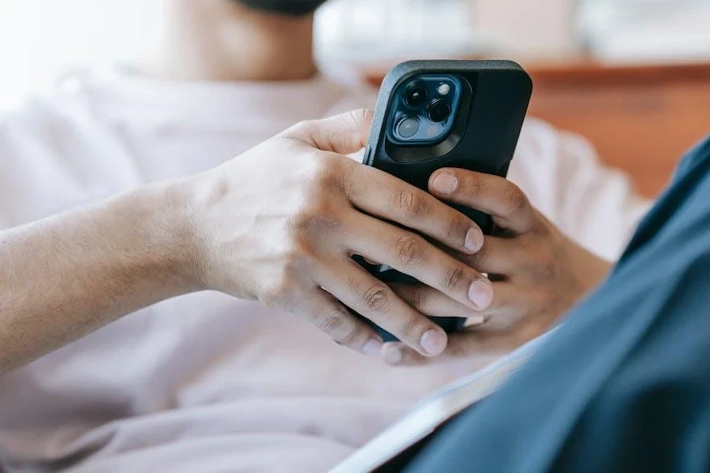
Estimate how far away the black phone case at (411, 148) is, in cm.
52.6
